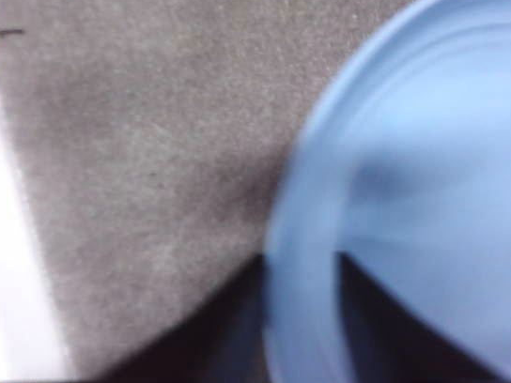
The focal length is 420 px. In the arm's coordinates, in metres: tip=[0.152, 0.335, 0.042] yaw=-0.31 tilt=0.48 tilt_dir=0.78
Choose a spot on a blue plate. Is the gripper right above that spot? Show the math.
Blue plate: at (441, 166)
Spot straight below the gripper: (292, 259)
Offset right in the picture ≈ 0.058 m
Offset up in the picture ≈ 0.031 m
Picture right, in the arm's axes = (cos(yaw), sin(yaw)) = (cos(-0.31), sin(-0.31)) = (0.952, -0.305)
Picture up, in the arm's axes = (-sin(yaw), cos(yaw)) = (0.305, 0.952)
Move = offset right × picture right + offset up × picture up = 0.058 × (0.952, -0.305) + 0.031 × (0.305, 0.952) = (0.065, 0.012) m
Goal = tip + move = (0.152, 0.335) + (0.065, 0.012) = (0.217, 0.347) m
Length of the move = √(0.065² + 0.012²) = 0.066 m
Lined up (within 0.02 m)? 0.066 ≥ 0.02, so no
